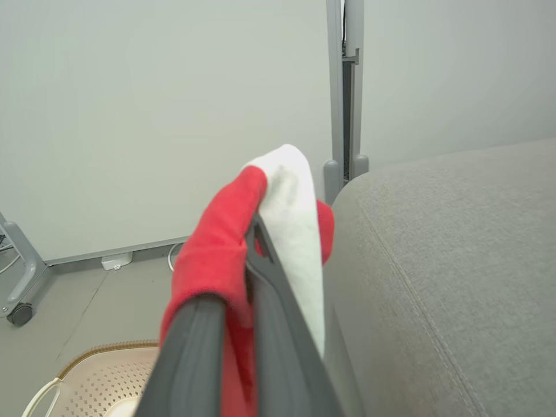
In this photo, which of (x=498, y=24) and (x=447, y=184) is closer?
(x=447, y=184)

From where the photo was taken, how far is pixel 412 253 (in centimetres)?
32.0

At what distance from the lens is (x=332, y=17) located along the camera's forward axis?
1.978 feet

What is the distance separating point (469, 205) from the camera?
0.350 meters

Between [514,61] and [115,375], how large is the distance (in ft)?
3.584

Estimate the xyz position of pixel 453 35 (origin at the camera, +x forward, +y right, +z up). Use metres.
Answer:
(0.647, 0.385, 0.382)

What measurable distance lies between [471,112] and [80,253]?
3.882ft

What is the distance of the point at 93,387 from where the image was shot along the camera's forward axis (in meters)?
0.471

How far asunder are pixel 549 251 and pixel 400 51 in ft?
1.796

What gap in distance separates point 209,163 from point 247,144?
112 millimetres

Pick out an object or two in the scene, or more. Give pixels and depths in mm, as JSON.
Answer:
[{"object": "clothing", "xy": [219, 249], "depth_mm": 69}, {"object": "seat", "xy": [483, 261], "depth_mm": 282}]

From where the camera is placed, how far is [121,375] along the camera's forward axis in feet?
1.599

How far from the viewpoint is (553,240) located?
28.2 centimetres

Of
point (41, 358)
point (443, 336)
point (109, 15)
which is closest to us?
point (443, 336)

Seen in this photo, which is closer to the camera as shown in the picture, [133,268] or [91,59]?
[91,59]

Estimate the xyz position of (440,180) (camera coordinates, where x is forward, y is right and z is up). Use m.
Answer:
(0.410, 0.220, 0.038)

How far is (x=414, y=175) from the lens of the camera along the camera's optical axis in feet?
1.441

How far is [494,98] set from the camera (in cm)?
74.0
